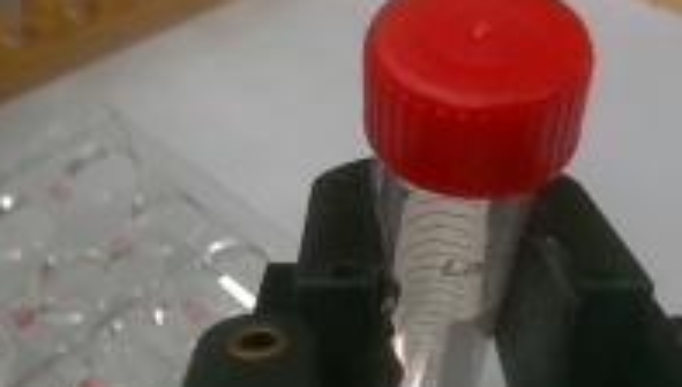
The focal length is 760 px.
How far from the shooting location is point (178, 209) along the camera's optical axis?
0.564ft

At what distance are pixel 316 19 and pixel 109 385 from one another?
246 mm

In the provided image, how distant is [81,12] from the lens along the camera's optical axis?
0.33m

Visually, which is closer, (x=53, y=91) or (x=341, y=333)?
(x=341, y=333)

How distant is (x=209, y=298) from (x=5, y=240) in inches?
1.93

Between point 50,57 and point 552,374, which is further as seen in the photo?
point 50,57

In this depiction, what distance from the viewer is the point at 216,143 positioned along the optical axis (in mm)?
293

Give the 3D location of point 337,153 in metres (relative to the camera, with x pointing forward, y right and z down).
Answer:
(0.287, -0.001, -0.015)

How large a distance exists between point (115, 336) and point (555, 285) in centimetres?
9.9

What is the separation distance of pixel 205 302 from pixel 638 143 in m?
0.20

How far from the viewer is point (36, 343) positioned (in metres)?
0.15

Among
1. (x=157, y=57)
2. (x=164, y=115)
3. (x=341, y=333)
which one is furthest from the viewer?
(x=157, y=57)

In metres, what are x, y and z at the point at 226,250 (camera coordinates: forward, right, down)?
(0.163, -0.024, 0.012)

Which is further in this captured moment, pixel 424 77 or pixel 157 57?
pixel 157 57

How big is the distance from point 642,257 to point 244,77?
0.17 metres

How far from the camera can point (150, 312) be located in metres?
0.15

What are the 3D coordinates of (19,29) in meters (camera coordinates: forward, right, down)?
(0.319, -0.135, -0.069)

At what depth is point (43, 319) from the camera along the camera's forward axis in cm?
15.0

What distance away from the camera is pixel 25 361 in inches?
5.64

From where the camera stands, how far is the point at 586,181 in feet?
0.89

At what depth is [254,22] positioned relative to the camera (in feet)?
1.16

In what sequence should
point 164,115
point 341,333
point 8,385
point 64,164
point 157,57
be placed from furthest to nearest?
1. point 157,57
2. point 164,115
3. point 64,164
4. point 8,385
5. point 341,333

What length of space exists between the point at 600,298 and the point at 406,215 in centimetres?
2.0
